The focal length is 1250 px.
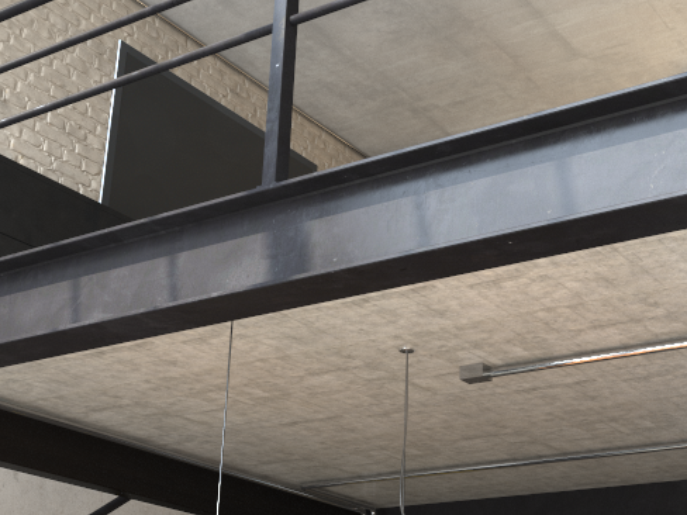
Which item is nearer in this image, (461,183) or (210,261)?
(461,183)

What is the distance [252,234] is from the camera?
9.28ft

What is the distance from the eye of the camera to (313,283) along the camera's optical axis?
8.65ft

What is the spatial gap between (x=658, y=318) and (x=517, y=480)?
224cm

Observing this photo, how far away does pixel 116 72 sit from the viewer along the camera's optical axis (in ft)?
16.1

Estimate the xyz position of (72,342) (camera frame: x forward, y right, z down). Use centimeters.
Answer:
(309, -67, 21)

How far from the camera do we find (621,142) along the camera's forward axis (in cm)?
234

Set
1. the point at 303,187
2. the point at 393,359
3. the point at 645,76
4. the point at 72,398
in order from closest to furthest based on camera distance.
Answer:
the point at 303,187
the point at 393,359
the point at 72,398
the point at 645,76

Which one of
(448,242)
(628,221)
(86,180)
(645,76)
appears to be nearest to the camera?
(628,221)

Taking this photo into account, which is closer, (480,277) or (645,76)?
(480,277)

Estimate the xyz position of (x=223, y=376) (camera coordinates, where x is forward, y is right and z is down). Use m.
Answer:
(4.12, -0.40, 0.39)

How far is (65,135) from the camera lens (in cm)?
651

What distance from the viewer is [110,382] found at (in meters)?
4.24

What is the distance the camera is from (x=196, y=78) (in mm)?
7490

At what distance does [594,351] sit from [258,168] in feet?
7.42

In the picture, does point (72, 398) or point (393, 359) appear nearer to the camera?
point (393, 359)

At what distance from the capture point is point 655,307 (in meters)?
3.34

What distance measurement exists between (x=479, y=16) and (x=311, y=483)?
3.00 metres

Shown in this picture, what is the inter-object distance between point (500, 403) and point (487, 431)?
41 centimetres

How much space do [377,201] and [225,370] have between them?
1.57 m

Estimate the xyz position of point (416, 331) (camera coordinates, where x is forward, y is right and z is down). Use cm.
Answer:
(361, 21, 21)

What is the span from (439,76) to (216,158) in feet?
9.33

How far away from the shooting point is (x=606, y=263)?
3059mm
